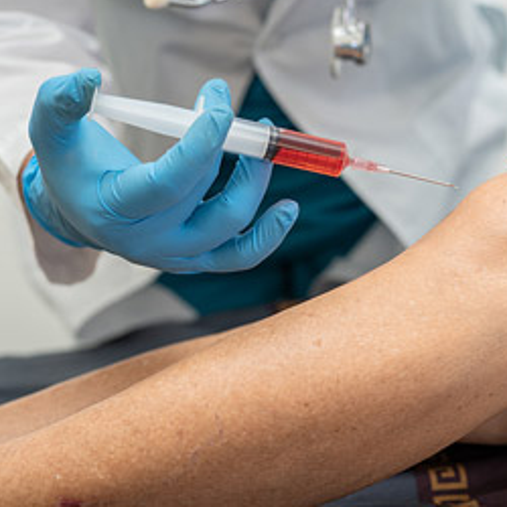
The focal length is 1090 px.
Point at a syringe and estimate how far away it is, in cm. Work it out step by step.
Pixel: (248, 138)
Edge pixels: (94, 102), (451, 187)
Span in pixels = √((451 − 94)² + (187 − 102)²) = 367 px
Real span ≈ 16.2 cm
Distance = focal length × real span ÷ span in pixels = 1090 × 16.2 ÷ 367 = 48.1 cm
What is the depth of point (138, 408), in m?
0.456
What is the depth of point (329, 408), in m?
0.445
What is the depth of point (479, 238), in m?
0.469
